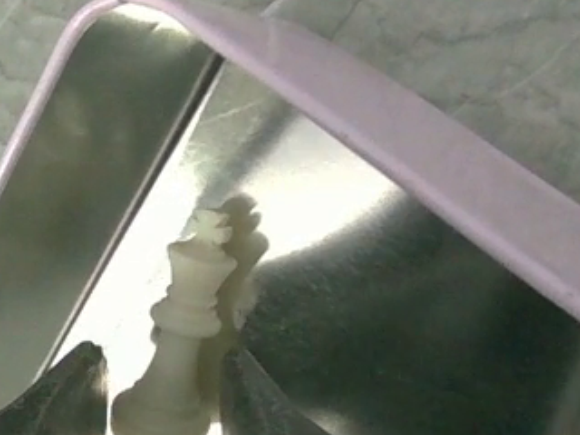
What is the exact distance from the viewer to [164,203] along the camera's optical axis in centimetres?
15.1

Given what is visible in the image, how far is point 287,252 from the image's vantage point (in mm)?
144

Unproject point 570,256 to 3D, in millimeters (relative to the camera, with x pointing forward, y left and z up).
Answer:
(95, -32, -5)

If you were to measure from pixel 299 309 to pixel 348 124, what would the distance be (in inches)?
2.50

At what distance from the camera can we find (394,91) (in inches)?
4.89

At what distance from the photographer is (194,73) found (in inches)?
5.45

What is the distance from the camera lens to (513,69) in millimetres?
128

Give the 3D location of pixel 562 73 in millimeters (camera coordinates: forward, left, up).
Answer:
(126, -41, 22)

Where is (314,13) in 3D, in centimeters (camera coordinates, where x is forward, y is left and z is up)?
(13.8, -0.4, 3.5)

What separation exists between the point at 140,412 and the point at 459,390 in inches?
2.21

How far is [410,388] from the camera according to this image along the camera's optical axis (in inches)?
5.50

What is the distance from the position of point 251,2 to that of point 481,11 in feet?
0.129

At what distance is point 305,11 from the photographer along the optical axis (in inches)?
5.45

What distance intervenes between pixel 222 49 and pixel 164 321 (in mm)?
65

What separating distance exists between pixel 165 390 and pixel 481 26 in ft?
0.265

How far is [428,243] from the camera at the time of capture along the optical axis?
13.5cm

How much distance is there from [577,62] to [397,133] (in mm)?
42

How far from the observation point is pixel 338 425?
0.479 feet
